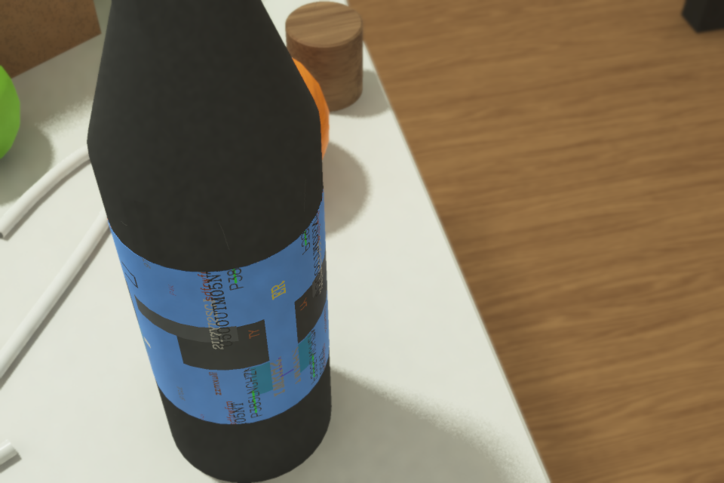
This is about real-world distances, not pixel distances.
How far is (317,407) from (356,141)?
165 mm

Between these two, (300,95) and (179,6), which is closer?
(179,6)

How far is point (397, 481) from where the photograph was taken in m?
0.320

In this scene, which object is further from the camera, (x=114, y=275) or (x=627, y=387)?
(x=627, y=387)

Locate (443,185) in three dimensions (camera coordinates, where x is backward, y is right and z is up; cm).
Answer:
(-172.6, 15.3, 10.6)

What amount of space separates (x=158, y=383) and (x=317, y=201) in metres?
0.093

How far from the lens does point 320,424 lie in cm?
32.0

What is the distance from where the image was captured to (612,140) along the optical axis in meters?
1.812

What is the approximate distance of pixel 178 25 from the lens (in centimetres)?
19.4

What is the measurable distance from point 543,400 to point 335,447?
1.135 metres

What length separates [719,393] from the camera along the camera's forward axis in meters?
1.421

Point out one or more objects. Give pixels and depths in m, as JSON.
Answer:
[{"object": "cylinder", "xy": [329, 49], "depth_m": 0.423}]

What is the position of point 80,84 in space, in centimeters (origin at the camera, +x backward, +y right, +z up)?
(-46.6, -14.4, 8.0)

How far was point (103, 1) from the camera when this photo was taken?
515 mm

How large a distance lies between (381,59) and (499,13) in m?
0.328

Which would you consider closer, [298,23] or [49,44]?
[298,23]

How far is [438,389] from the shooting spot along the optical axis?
34.5 cm

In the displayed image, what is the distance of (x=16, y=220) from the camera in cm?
39.8
